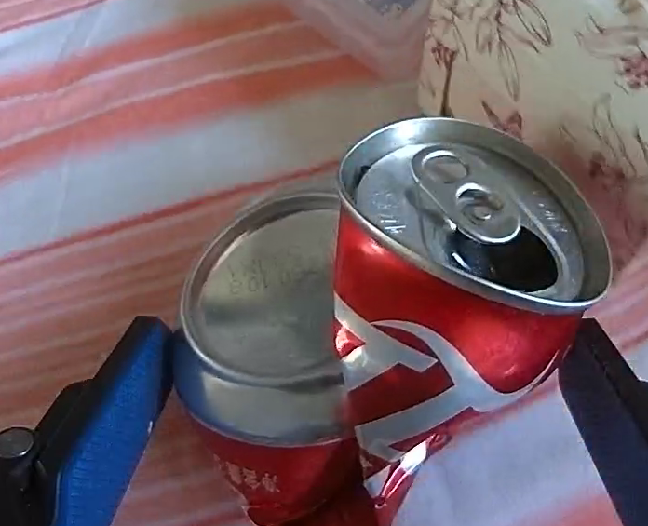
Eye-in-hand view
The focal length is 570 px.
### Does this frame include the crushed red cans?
yep

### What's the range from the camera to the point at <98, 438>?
about 8.5 cm

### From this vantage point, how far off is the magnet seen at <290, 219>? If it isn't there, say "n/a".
n/a

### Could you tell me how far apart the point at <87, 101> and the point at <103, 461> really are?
about 12.3 cm

